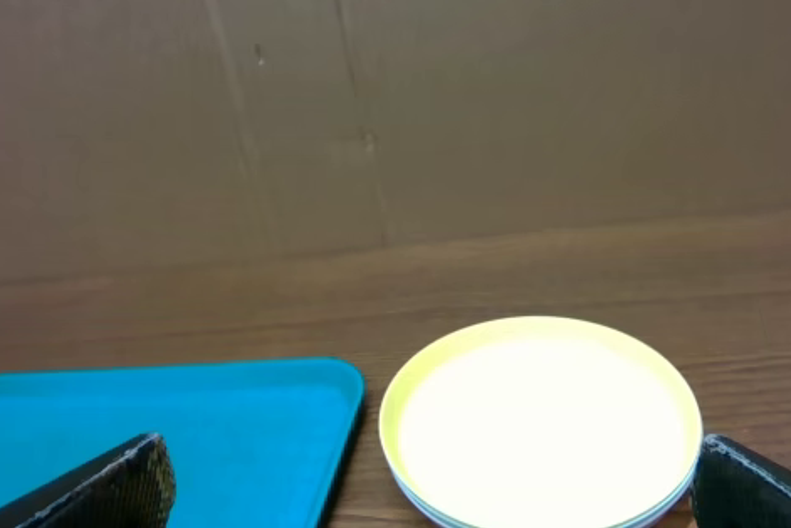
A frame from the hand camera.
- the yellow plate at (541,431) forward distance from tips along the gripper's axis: 185 millimeters.
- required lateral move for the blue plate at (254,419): Left.
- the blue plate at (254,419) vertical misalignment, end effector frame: Down: 197 millimeters.
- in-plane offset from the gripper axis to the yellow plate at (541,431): Right: 66 millimeters, down: 157 millimeters.
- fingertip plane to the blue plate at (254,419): 240 millimeters.
